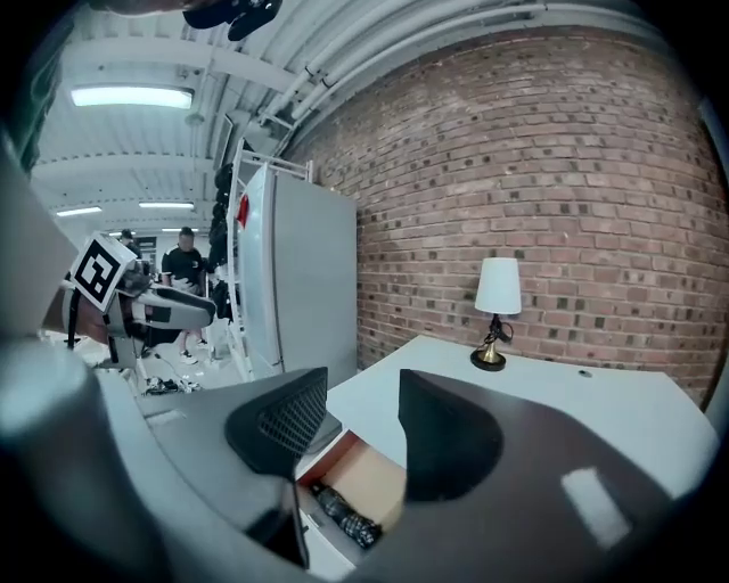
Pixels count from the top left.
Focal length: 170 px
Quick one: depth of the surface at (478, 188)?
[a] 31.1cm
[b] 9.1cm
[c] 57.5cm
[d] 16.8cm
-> [c] 57.5cm
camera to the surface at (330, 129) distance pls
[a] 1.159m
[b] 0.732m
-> [a] 1.159m
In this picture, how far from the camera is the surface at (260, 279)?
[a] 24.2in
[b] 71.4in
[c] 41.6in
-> [a] 24.2in
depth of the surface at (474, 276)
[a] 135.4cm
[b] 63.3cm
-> [b] 63.3cm
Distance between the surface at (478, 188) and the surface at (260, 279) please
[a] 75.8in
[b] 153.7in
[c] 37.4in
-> [c] 37.4in
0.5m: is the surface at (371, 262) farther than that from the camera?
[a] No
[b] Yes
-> [b] Yes
